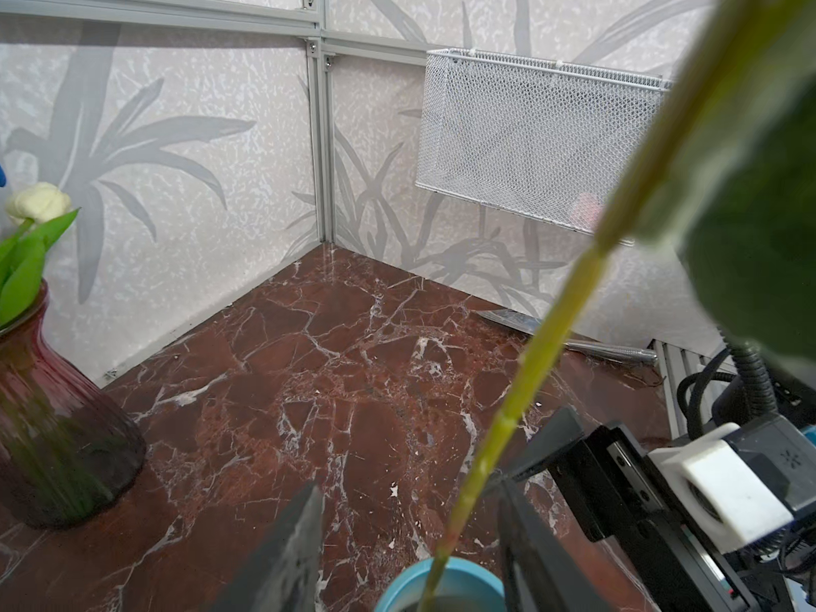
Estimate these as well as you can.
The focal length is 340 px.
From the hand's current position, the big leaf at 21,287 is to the left.
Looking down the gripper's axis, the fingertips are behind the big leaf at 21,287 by 16.6cm.
